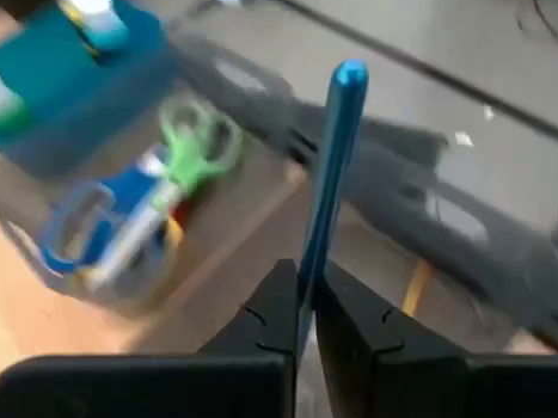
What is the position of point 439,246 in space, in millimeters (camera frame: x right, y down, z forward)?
(104, 25, 255)

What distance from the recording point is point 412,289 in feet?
0.875

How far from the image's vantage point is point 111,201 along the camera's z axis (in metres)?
0.266

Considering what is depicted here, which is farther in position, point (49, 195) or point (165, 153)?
point (49, 195)

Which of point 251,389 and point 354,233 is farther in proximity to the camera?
point 354,233

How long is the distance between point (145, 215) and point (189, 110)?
108 mm

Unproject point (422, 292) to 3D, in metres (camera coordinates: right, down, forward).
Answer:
(0.097, 0.056, 0.265)

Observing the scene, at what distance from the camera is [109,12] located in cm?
31.8

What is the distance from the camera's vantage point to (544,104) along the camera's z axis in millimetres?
1425

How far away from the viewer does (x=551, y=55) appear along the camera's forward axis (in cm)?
155.7

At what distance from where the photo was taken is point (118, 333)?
0.879 feet

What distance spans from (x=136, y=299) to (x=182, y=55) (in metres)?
0.202

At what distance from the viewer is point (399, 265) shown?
276 millimetres

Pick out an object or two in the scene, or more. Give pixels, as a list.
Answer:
- thin blue brush (332,160)

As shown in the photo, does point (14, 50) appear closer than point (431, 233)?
No

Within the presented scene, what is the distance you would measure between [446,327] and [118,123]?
1.042 ft

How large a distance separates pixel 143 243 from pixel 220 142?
11.7 centimetres

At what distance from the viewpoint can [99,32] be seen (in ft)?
1.072
